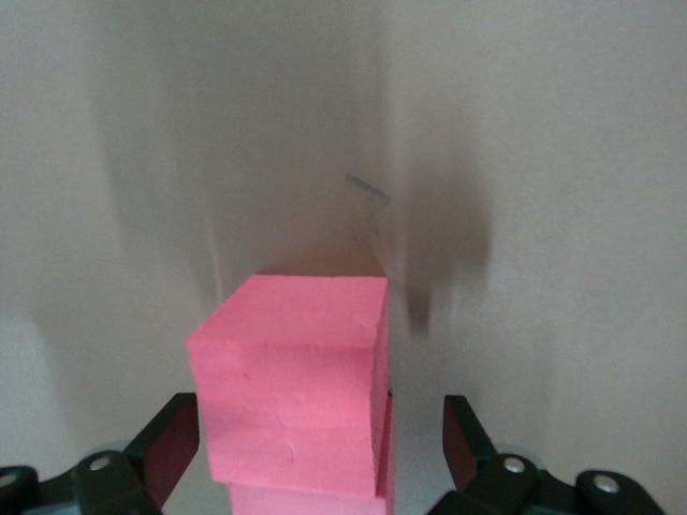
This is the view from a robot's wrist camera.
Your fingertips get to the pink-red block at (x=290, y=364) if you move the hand 0.7 cm left, 3.5 cm up and 3.5 cm back.
